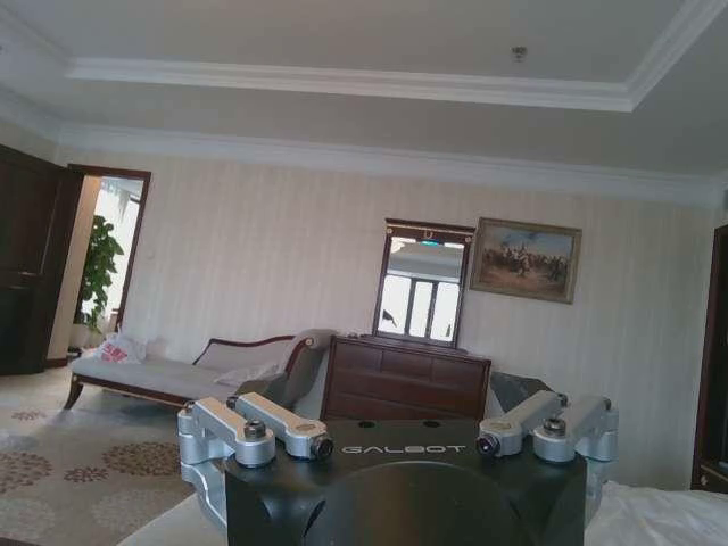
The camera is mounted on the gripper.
Taking depth into account, the spot at pixel (439, 191) and the spot at pixel (49, 167) are 11.8 feet apart.
In this image, the depth of the spot at pixel (49, 167) is roughly 13.5 feet.
Seen from the camera, the spot at pixel (692, 389) lies at a depth of 10.8 feet.
In this image, the depth of the spot at pixel (44, 216) is roughly 13.5 feet.
The photo places the spot at pixel (23, 143) at a depth of 13.2 feet.
By my estimate, the spot at pixel (439, 191) is 12.4 feet from the camera.
From the lens, the spot at pixel (455, 147) is about 11.7 feet away.
